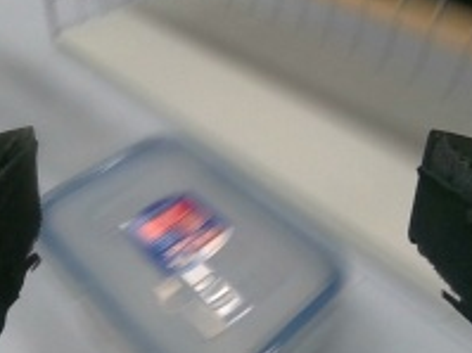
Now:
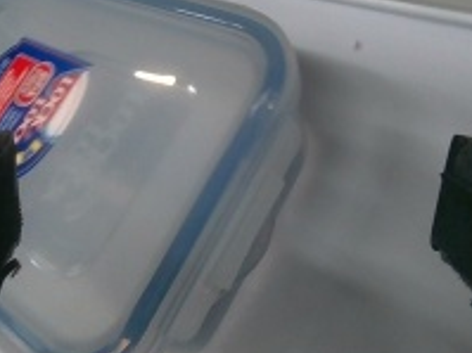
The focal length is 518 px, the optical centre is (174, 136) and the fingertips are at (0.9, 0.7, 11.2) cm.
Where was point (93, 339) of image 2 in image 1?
out of view
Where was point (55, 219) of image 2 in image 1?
[195, 306]
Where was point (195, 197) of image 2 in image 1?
[281, 327]
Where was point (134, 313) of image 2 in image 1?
out of view
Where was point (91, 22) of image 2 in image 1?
[233, 203]
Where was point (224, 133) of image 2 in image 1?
[302, 301]
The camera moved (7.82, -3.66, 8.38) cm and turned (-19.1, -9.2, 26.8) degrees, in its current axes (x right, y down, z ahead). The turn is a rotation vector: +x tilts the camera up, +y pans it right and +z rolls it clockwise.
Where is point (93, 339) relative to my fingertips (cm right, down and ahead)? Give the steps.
Same point in image 1: out of view, so can't triangulate
Estimated depth ≈ 10.1 cm
Right of the camera = (x - centre x) × depth / focal length = (93 - 174) × 10.1 / 518 = -1.6 cm
Down from the camera = (y - centre y) × depth / focal length = (339 - 136) × 10.1 / 518 = 4.0 cm
From the fingertips = (right, down, depth) - fingertips = (-1.6, 4.0, 10.1) - (0.9, 0.7, 11.2) = (-2.5, 3.3, -1.1) cm
If I closed now, would that point be between the fingertips? no
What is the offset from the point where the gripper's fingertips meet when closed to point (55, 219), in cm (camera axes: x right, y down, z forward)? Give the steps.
Same point in image 1: (195, 306)
Lens distortion: small
With the camera's turn undone = (195, 306) rotated by (19.1, 9.2, -26.8) degrees = (309, 89)
Shift in x = 309 - 55 = 254 px
Pixels from centre = 309 - 174 = 135 px
Depth = (focal length × move right - pixels from centre × move ahead) / shift = (518 × 7.82 - 135 × 8.38) / 254 = (4050.76 - 1131.3) / 254 = 2919.46 / 254 = 11.5 cm
Right of the camera = (x - centre x) × depth / focal length = (55 - 174) × 11.5 / 518 = -2.6 cm
Down from the camera = (y - centre y) × depth / focal length = (219 - 136) × 11.5 / 518 = 1.8 cm
From the fingertips = (right, down, depth) - fingertips = (-2.6, 1.8, 11.5) - (0.9, 0.7, 11.2) = (-3.5, 1.1, 0.3) cm
If I closed now, would that point be between the fingertips? maybe
